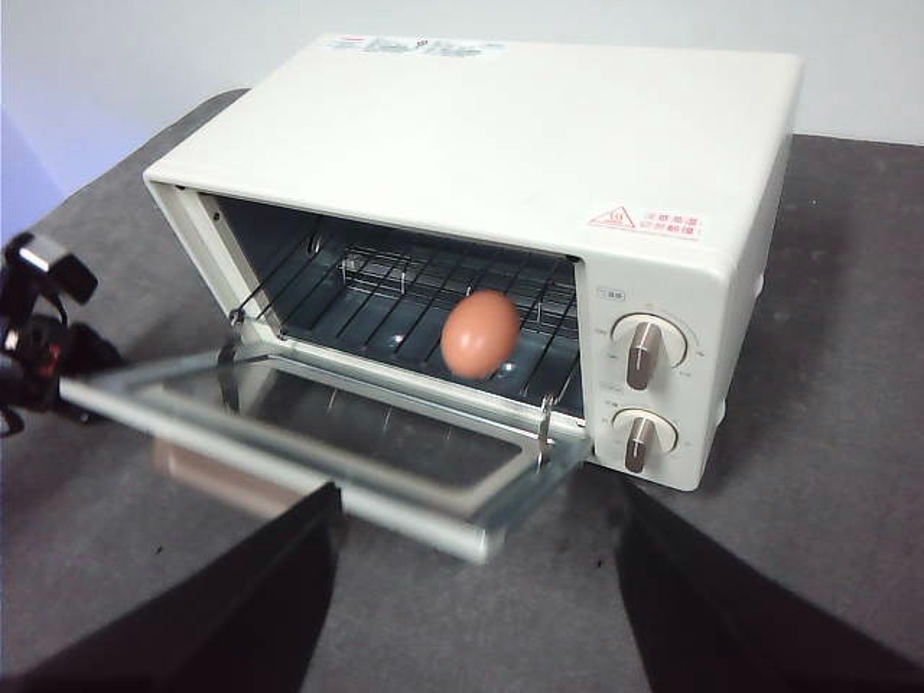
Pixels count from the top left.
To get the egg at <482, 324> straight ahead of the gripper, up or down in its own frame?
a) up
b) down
b) down
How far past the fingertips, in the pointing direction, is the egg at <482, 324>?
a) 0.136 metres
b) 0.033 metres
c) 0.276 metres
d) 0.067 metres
c) 0.276 metres
